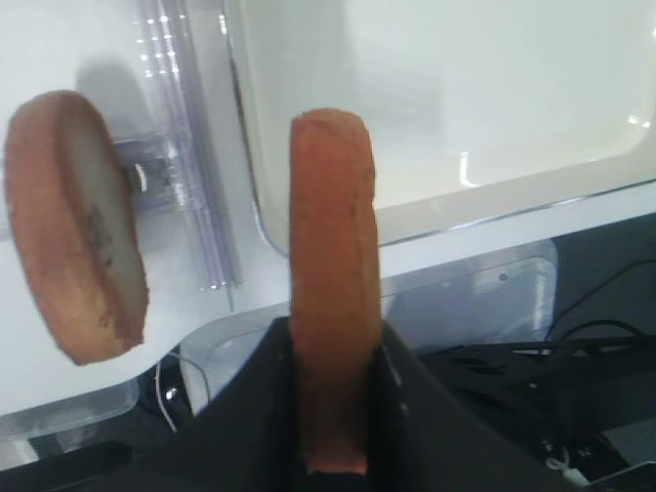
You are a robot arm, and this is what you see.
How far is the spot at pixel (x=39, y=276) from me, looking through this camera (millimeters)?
141

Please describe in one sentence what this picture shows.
A dark gripper holds an elongated reddish-brown object above a white surface, with a brown, bun-like object with a paler face to the left and a shallow white tray to the upper right.

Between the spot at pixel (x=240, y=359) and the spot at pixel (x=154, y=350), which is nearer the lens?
spot at pixel (x=154, y=350)

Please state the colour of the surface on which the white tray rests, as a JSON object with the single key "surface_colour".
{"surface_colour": "white"}

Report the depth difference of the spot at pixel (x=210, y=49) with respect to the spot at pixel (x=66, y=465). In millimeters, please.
-64

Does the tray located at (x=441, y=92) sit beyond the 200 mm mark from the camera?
Yes.

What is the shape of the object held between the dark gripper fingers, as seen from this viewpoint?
It appears as a long, narrow shape with a rounded upper end.

